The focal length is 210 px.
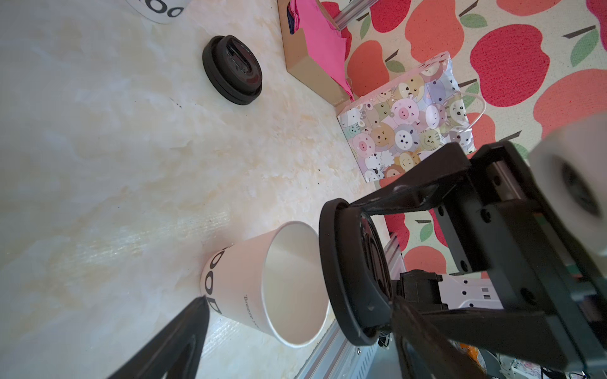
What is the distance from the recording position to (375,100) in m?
0.525

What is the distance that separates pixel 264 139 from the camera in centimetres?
34.1

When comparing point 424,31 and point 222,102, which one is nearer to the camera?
point 222,102

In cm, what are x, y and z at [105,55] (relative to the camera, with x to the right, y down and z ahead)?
(-18.2, -11.4, 19.9)

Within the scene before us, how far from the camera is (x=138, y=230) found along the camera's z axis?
0.617 ft

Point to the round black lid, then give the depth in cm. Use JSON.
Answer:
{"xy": [351, 279], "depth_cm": 11.5}

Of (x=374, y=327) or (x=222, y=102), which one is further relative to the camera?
(x=222, y=102)

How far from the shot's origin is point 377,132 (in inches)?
22.07

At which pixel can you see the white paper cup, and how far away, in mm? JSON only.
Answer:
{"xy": [250, 282], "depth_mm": 148}

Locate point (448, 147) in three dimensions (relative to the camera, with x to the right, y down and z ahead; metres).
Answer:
(0.096, -0.023, 0.136)

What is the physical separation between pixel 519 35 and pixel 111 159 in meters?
0.848

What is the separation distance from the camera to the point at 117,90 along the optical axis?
20.1cm

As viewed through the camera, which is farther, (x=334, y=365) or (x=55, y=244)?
(x=334, y=365)

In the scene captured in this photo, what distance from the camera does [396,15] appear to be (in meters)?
0.670

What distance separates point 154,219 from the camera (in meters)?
0.199

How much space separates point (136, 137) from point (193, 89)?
3.74 inches

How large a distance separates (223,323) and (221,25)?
0.386 m

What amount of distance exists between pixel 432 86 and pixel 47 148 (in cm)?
59.5

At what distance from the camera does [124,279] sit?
0.566ft
